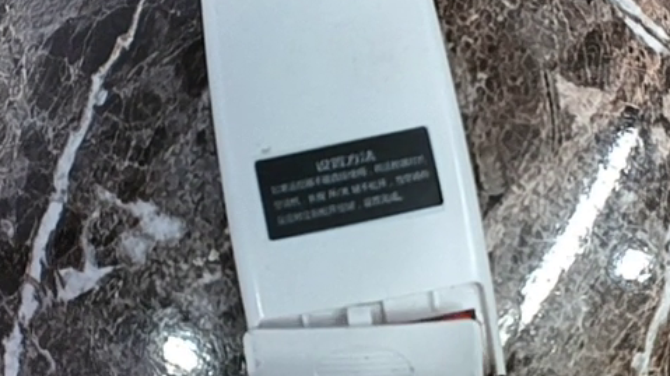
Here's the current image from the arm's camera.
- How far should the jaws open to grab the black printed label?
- ~0.017 meters
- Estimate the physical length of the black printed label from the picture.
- ~0.036 meters
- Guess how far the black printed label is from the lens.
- ~0.098 meters
